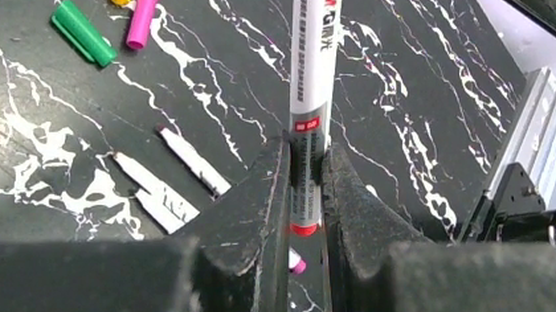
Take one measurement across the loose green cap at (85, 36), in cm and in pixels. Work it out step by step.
True span ≈ 4.1 cm
Endpoints: (55, 7), (111, 62)
Span in the image = √((111 - 55)² + (62 - 7)²) = 78 px
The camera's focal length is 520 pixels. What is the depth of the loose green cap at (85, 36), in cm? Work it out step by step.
Depth = focal length · true span / span in the image = 520 · 4.1 / 78 = 27.3 cm
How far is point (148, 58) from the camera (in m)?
0.320
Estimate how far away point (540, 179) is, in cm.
60.2
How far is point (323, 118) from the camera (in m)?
0.129
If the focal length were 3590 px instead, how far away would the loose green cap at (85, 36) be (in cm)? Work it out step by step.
Depth = focal length · true span / span in the image = 3590 · 4.1 / 78 = 188.7 cm
